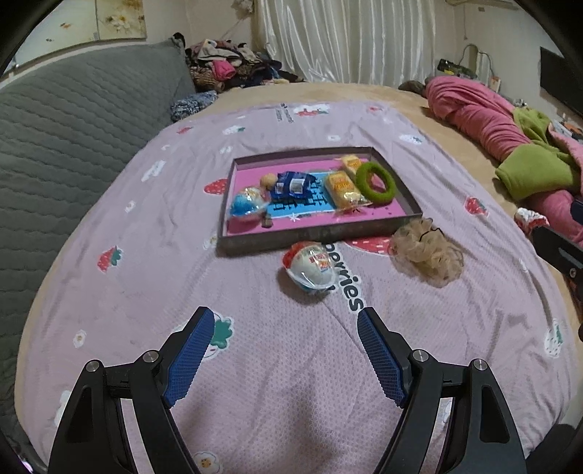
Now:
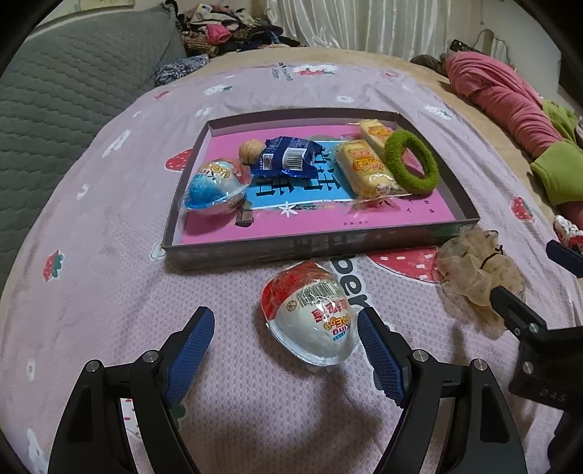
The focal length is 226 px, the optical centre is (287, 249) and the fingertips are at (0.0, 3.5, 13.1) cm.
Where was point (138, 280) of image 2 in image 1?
[196, 261]
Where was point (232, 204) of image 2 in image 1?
[260, 214]
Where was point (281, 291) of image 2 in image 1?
[293, 252]
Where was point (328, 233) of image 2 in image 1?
[318, 227]
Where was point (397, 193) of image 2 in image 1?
[363, 203]
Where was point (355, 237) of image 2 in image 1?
[335, 230]
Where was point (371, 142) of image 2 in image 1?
[348, 171]
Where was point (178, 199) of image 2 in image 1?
[223, 210]
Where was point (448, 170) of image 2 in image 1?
[403, 185]
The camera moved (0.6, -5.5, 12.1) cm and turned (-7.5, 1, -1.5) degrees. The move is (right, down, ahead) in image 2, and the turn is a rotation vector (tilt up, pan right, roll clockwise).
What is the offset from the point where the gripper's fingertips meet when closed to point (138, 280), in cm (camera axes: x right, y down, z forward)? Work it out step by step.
Same point in image 1: (196, 261)
Lens distortion: too large to triangulate
Depth by eye ≈ 17.7 cm
Right of the camera ≈ -14.0 cm
Down from the camera ≈ 2.9 cm
From the fingertips = (right, down, depth) - fingertips = (-14.0, 2.9, 17.7) - (0.0, 3.5, 13.1) = (-14.0, -0.6, 4.6) cm
Is that point where the fingertips would close? no
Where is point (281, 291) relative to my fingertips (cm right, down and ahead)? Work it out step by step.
Same point in image 1: (293, 252)
Lens distortion: small
Without the rotation = (293, 252) rotated by (7.5, -1, 1.5) degrees = (289, 222)
Disparity in y = 222 - 291 = -69 px
Pixels from centre = 222 - 249 = -27 px
Depth = (focal length * move down - pixels from centre * move ahead) / disparity = (226 * (-5.5) - (-27) * 12.1) / (-69) = (-1243 - (-326.7)) / (-69) = -916.3 / (-69) = 13.3 cm
Right of the camera = (x - centre x) * depth / focal length = (281 - 287) * 13.3 / 226 = -0.4 cm
Down from the camera = (y - centre y) * depth / focal length = (291 - 249) * 13.3 / 226 = 2.5 cm
From the fingertips = (right, down, depth) - fingertips = (-0.4, 2.5, 13.3) - (0.0, 3.5, 13.1) = (-0.4, -1.0, 0.2) cm
Is that point where the fingertips would close? yes
